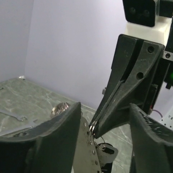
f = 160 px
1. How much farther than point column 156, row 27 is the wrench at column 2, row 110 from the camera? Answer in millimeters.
472mm.
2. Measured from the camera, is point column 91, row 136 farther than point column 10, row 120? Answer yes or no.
No.
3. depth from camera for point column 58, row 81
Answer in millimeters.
915mm.
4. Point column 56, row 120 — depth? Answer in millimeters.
102mm.
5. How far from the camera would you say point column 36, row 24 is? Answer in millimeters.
862mm.
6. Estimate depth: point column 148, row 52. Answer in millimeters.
170mm.
